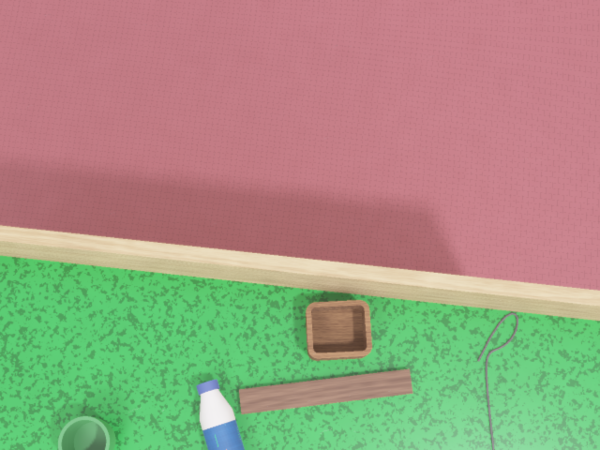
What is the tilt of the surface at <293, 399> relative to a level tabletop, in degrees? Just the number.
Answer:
0
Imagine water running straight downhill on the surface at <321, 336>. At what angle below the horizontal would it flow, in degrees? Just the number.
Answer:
0
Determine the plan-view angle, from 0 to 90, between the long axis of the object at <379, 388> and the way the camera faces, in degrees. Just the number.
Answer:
80
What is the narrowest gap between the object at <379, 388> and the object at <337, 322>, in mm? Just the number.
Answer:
23
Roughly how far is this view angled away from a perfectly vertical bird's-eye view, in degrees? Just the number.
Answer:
13
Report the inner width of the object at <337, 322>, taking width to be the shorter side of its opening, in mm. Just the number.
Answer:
62
